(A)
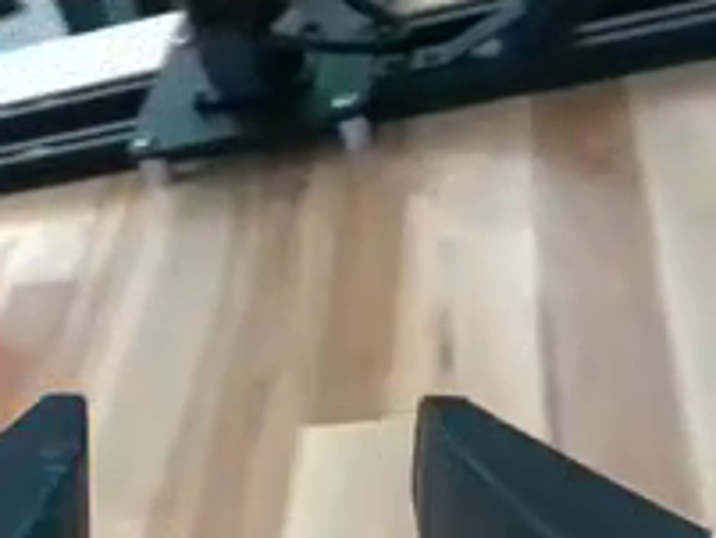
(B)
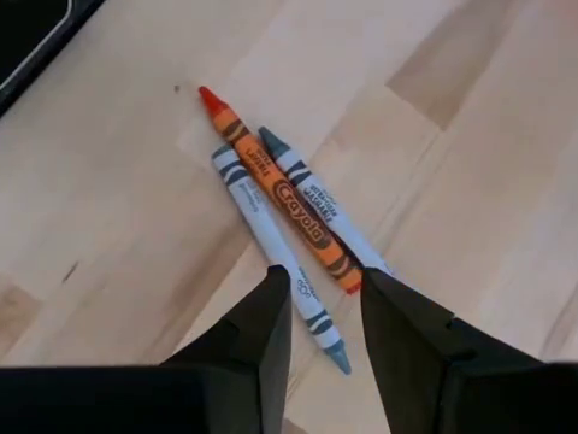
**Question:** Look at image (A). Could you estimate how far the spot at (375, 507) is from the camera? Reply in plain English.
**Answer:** Roughly 40.2 cm.

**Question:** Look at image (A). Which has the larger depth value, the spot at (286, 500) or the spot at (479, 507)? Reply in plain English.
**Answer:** The spot at (286, 500).

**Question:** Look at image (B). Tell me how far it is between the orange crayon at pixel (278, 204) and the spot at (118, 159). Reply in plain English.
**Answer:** Looks like 5.9 cm.

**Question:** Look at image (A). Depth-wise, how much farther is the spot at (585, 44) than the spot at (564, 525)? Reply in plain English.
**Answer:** Estimated 47.9 cm.

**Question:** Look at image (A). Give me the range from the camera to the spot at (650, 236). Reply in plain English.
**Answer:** About 47.4 cm.

